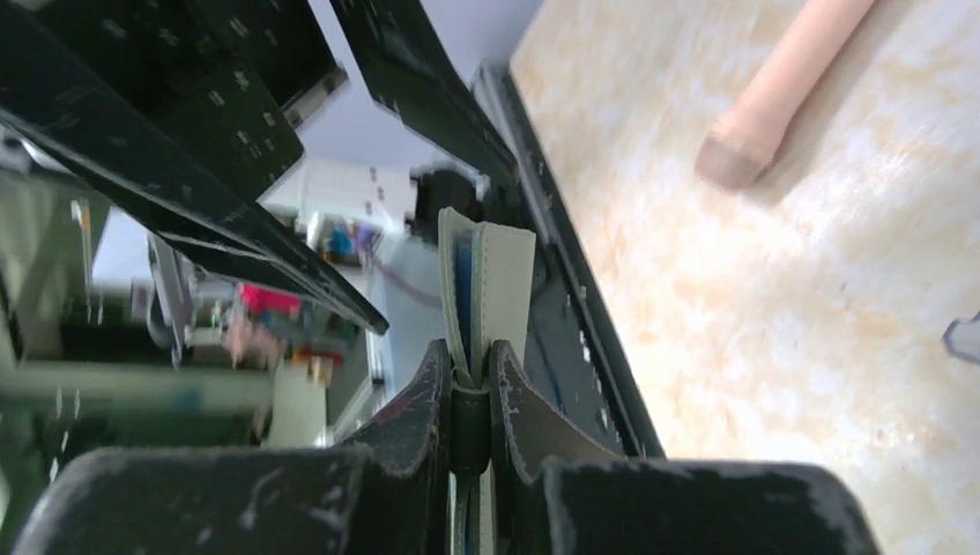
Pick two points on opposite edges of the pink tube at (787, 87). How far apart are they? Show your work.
Actual size ≈ 3.5 cm
Endpoints: (759, 70), (805, 99)
Apparent size = √((805 - 759)² + (99 - 70)²) = 54 px
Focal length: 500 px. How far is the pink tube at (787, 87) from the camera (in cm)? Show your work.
Distance from the camera = focal length × actual size / apparent size = 500 × 3.5 / 54 = 32.4 cm
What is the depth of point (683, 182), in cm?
41.8
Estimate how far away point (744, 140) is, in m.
0.328
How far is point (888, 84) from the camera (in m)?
0.296
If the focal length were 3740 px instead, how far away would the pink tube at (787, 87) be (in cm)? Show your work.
Distance from the camera = focal length × actual size / apparent size = 3740 × 3.5 / 54 = 242.4 cm
